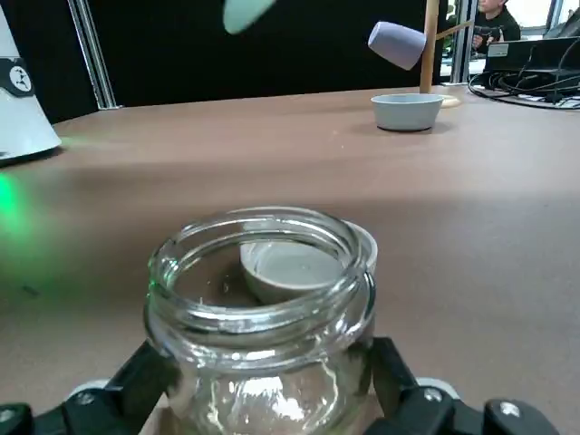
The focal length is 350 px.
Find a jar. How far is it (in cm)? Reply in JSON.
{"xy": [281, 369], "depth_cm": 11.5}
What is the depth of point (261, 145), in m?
0.556
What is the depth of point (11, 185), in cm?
45.2
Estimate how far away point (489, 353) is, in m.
0.159
